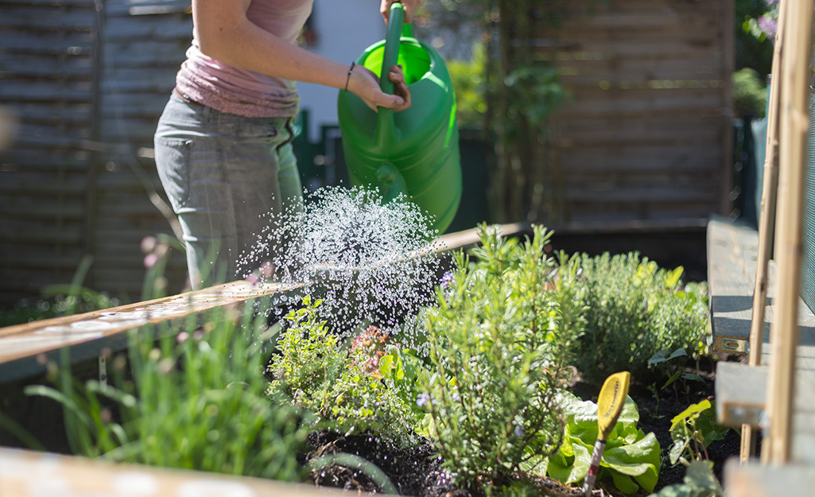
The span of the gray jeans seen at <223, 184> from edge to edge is 0.40 m.
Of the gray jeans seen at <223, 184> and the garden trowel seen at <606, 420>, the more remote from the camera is the gray jeans.
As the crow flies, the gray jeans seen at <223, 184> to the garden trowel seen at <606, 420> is 1.05 m.
